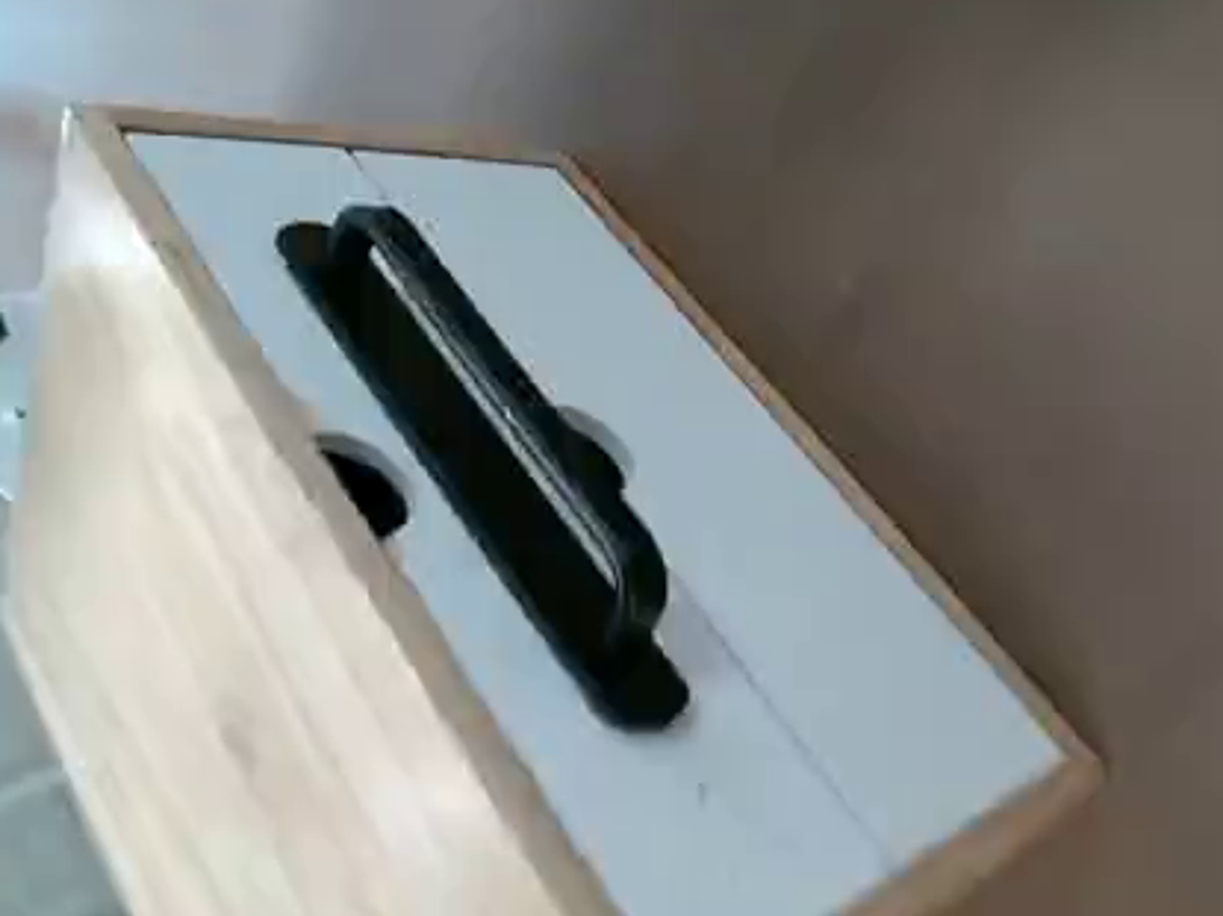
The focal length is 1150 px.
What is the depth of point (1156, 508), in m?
0.35
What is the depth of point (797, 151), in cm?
42.2
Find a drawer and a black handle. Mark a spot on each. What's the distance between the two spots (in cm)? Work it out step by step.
Drawer: at (552, 914), depth ~ 24.6 cm
Black handle: at (531, 487), depth ~ 30.4 cm
Gap across the image ~ 9.6 cm
Depth gap = 30.4 - 24.6 = 5.8 cm
Total distance = sqrt(gap across the image**2 + depth gap**2) = sqrt(9.6**2 + 5.8**2) = 11.2 cm
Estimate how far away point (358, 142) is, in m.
0.42
